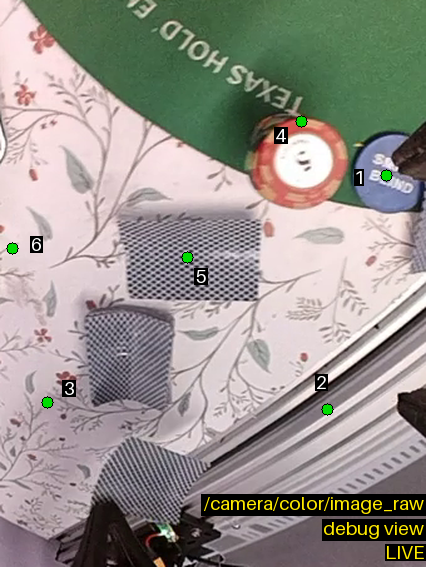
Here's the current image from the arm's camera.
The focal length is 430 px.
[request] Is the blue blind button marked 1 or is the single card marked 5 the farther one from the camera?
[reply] the single card
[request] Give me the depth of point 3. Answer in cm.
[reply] 34.8cm
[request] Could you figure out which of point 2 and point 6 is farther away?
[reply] point 2
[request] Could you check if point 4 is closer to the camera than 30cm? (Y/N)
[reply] Y
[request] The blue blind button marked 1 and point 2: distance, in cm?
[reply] 19.8cm
